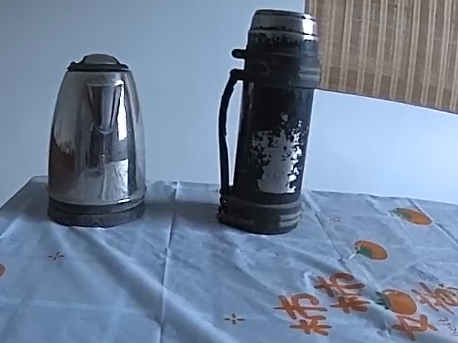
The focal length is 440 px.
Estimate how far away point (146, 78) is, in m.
1.80
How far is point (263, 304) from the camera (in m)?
0.48
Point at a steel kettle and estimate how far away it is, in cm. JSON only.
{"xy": [96, 158], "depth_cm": 61.6}
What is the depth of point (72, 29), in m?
1.71
